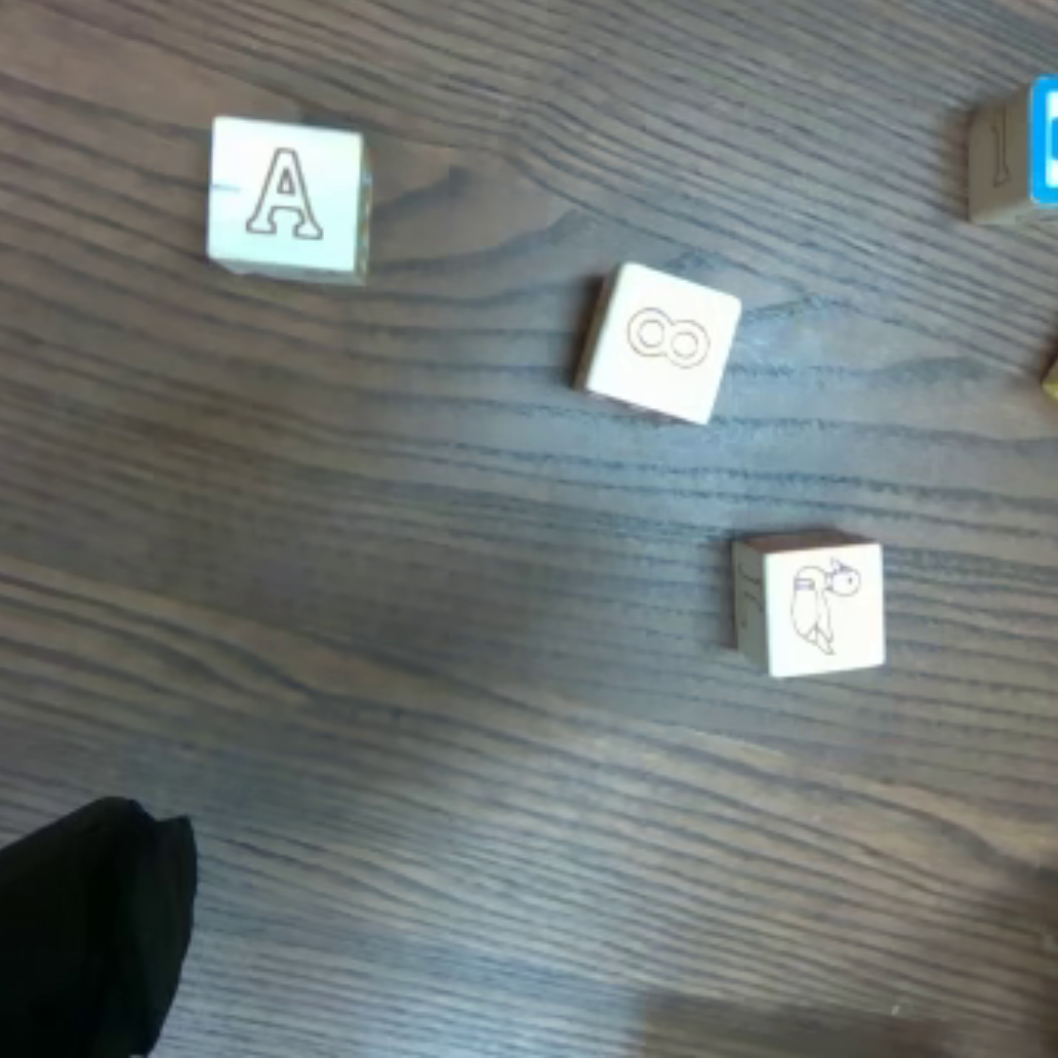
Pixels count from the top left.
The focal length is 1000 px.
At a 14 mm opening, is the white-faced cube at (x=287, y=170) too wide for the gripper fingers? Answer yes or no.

yes

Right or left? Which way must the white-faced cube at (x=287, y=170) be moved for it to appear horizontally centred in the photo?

right

